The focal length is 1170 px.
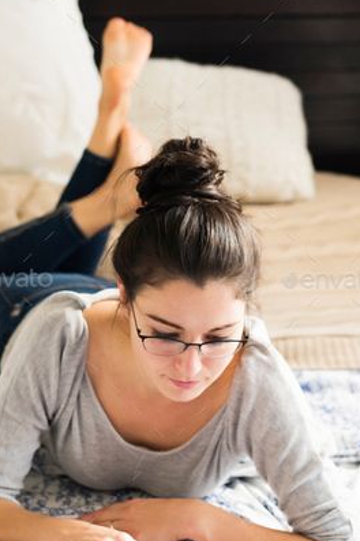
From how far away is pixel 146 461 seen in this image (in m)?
1.51

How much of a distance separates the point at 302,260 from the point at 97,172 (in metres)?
0.52

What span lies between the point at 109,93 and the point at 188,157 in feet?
2.56

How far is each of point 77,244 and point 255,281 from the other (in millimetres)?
750

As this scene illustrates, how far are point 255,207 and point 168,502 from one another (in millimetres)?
1440

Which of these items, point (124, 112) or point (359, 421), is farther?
point (124, 112)

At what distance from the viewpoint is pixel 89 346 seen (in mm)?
1491

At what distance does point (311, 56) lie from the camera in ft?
10.2

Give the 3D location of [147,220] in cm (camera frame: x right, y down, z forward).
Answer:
(-4, -6, 135)

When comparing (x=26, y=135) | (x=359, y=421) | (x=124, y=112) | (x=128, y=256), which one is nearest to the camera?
(x=128, y=256)

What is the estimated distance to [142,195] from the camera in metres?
1.43

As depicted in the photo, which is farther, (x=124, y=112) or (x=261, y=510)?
(x=124, y=112)

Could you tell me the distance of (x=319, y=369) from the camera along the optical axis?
193cm

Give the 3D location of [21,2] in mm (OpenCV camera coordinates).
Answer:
(-378, -638, 2781)

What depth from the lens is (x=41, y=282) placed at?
6.53 feet

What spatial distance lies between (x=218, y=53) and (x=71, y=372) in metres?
1.74

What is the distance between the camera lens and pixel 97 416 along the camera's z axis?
150 centimetres

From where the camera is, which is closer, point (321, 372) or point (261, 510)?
point (261, 510)

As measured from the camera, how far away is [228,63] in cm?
306

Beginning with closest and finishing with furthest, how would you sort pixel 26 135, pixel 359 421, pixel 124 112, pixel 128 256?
pixel 128 256, pixel 359 421, pixel 124 112, pixel 26 135

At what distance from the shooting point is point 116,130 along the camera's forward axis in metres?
2.12

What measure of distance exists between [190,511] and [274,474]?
114mm

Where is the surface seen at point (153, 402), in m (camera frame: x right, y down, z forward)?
(-0.03, 0.17, 1.51)
